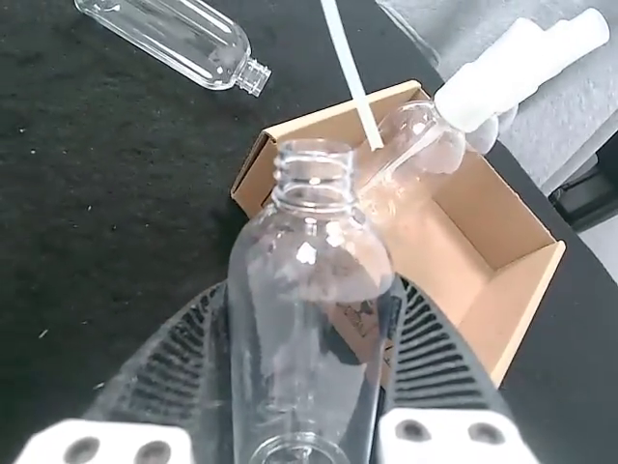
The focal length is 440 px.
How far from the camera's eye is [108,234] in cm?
19.3

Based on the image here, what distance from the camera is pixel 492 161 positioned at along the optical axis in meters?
0.39

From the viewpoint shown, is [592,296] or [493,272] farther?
[592,296]

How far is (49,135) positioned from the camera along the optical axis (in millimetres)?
202

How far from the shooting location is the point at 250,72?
25.8 centimetres

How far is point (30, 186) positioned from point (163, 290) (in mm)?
71

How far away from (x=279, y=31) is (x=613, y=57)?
373mm

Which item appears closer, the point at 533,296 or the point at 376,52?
the point at 533,296

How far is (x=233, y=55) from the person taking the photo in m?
0.25

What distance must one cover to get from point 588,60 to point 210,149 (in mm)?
456

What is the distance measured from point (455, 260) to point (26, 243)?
250 mm

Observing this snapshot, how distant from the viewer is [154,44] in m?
0.25

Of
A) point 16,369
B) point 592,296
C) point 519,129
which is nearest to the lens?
point 16,369

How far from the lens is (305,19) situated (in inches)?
13.90

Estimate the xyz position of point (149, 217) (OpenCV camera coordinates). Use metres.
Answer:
(-0.072, -0.004, 0.206)

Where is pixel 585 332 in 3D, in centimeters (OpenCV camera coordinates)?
(21.3, 8.0, 33.1)

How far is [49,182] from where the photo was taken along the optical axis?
0.19 metres
